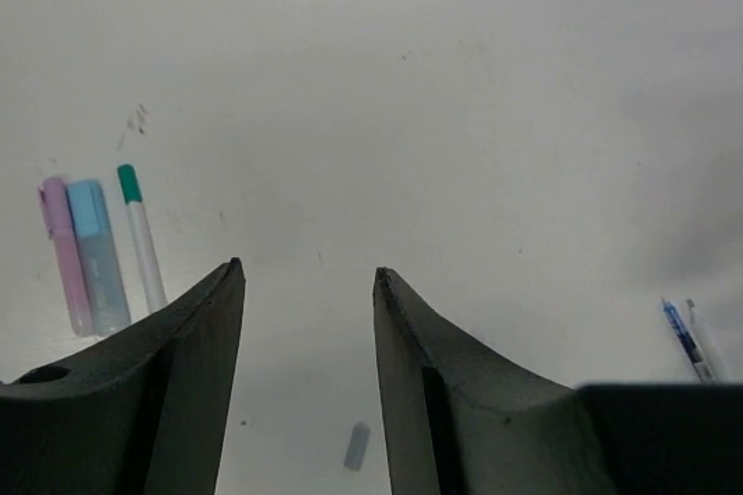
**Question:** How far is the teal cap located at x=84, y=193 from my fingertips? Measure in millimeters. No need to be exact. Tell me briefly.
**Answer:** 319 mm from the fingertips.

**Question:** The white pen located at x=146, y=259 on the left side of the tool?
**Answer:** Yes.

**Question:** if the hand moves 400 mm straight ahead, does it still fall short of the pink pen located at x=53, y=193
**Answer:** No.

